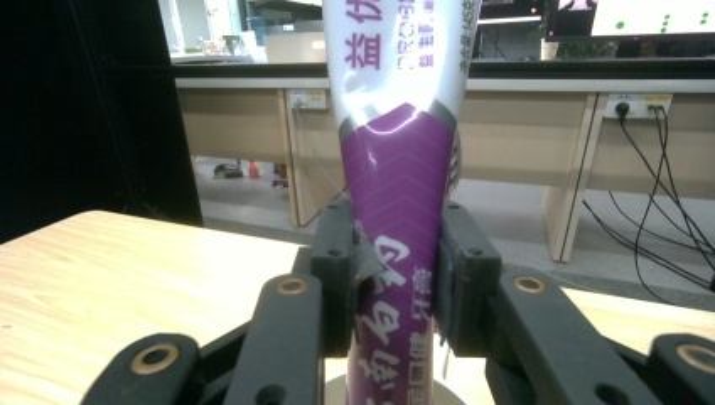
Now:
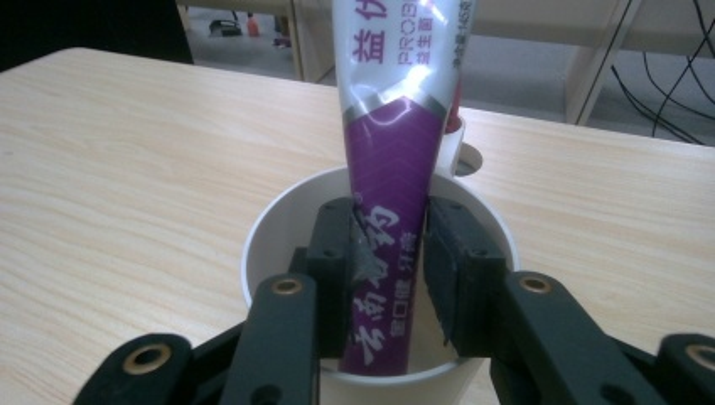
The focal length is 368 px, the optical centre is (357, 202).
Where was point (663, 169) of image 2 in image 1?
[648, 334]
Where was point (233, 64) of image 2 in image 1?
[232, 204]
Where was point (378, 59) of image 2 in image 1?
moved
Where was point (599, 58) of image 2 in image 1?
[570, 196]
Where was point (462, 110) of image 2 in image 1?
hidden
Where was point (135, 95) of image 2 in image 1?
[143, 259]
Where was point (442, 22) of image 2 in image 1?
moved
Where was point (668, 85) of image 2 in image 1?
[638, 216]
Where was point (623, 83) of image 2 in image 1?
[596, 215]
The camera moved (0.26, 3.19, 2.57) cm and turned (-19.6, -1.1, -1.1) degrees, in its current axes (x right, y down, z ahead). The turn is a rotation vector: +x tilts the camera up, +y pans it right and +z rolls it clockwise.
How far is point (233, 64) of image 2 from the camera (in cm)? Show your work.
Match in image 1: (232, 204)
Lens distortion: small
Corrected for the turn = (232, 204) rotated by (19.6, 1.1, 1.1) degrees = (234, 71)
Disparity in y = 71 - 64 = 7 px, too small to triangulate
Depth ≈ 197.6 cm
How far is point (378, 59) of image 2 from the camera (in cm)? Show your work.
Match in image 1: it moved, so can't triangulate
Depth ≈ 8.2 cm
